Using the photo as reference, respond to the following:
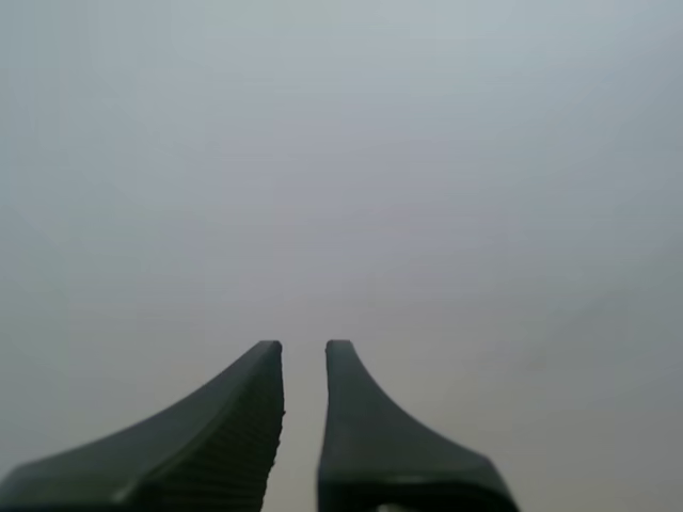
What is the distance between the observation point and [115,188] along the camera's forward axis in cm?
39.2

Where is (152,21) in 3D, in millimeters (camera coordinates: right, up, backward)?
(-179, 212, -373)

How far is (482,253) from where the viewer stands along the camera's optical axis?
0.417m

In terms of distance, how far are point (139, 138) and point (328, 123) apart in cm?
17.7

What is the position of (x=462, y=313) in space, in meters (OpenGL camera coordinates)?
(0.118, -0.061, -0.431)

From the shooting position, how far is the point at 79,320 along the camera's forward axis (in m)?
0.412

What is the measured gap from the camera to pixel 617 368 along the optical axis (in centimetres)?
45.8

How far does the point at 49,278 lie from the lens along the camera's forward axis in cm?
40.4

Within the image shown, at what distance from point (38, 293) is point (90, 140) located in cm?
16.0

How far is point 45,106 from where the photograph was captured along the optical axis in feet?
1.256

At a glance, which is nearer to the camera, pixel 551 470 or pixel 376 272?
pixel 376 272

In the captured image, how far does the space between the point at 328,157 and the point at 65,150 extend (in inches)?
9.82

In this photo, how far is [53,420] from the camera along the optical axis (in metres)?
0.433

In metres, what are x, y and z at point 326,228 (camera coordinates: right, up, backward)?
(-0.023, 0.025, -0.405)

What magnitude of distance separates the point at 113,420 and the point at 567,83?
0.569 meters

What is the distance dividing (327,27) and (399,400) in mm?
382

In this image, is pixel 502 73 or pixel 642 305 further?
pixel 642 305

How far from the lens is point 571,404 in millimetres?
466

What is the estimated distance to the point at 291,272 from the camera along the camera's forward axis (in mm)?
412

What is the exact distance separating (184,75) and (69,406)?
35.8 centimetres
